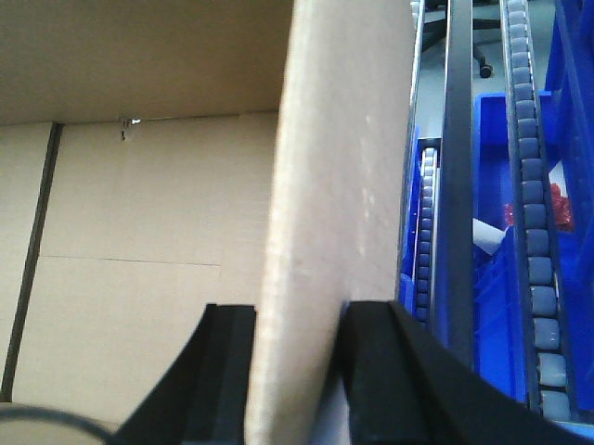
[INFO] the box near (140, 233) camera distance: 15.0 in.
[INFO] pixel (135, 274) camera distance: 14.6 in.
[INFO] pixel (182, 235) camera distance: 14.5 in.
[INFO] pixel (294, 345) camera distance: 3.2 in.
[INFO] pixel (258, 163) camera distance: 14.3 in.
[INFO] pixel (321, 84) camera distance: 3.8 in.
